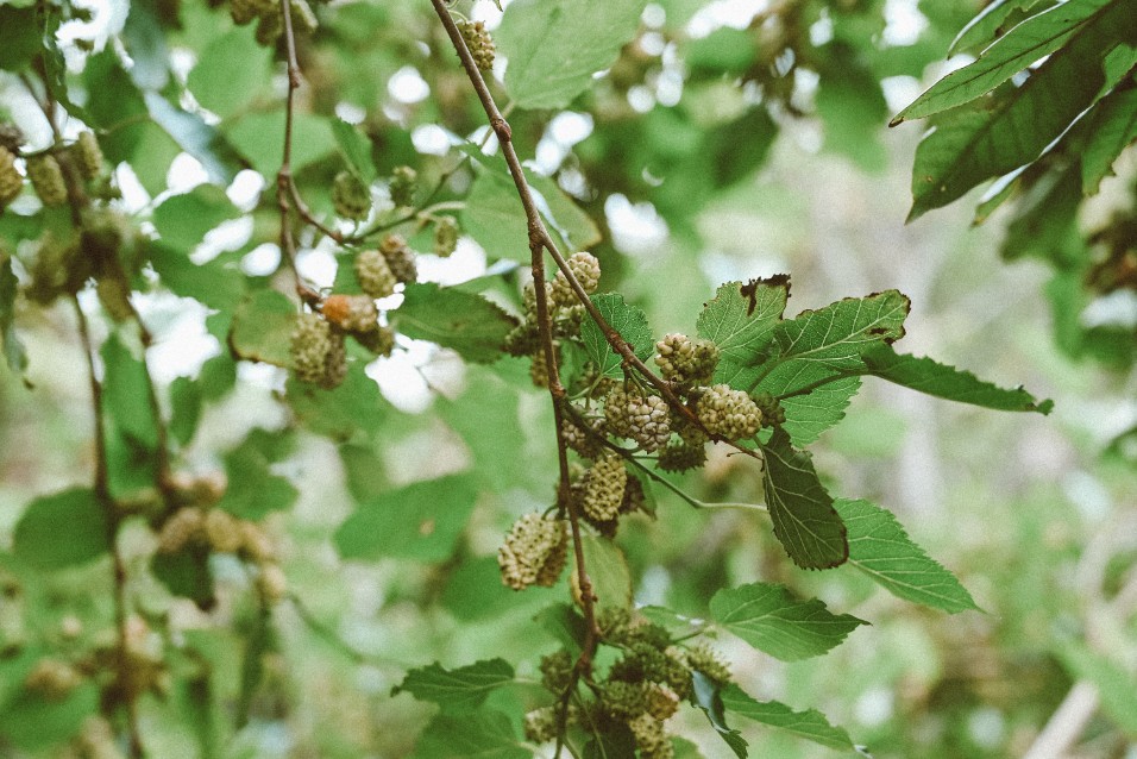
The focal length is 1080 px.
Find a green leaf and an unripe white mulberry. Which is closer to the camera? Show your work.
Green leaf: pixel (947, 381), depth ~ 22.2 cm
Unripe white mulberry: pixel (533, 552), depth ~ 26.3 cm
Depths: 22.2 < 26.3
Answer: green leaf
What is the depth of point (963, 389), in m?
0.221
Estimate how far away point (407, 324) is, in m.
0.291
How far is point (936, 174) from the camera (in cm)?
28.4
